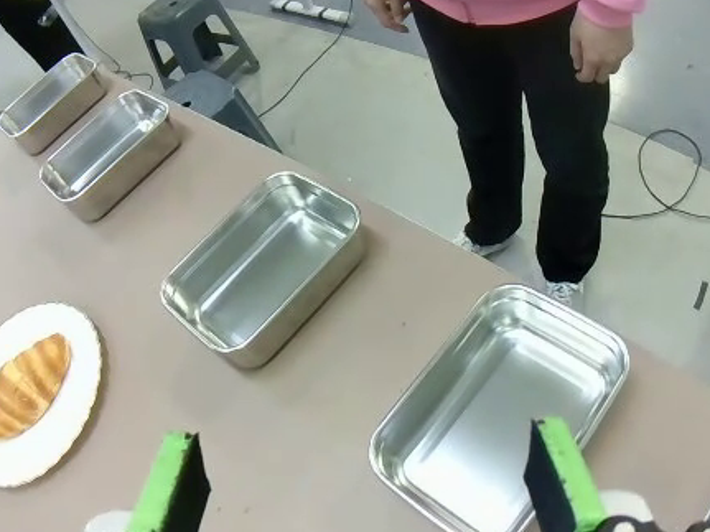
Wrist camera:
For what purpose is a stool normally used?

A stool is normally used for sitting.

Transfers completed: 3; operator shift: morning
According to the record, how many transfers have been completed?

3 transfers

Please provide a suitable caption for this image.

Gripper fingers hover above a table set with metal trays and a plated pastry.

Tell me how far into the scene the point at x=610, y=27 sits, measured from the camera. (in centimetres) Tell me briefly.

Its depth is about 69.4 cm.

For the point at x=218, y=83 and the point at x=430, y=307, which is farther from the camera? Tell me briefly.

Probably the point at x=218, y=83.

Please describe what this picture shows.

A gripper with green-marked fingers is positioned over a table holding several metal trays and a plate with a croissant, while a person in dark trousers stands on the far side near some stools.

